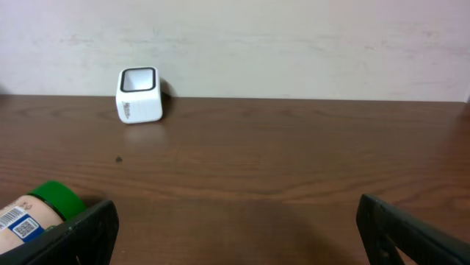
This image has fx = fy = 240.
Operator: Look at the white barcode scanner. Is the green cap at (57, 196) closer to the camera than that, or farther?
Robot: closer
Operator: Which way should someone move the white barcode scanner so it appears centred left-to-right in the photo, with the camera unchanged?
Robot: right
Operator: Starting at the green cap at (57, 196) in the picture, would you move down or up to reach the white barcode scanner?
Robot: up
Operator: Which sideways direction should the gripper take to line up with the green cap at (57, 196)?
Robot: left
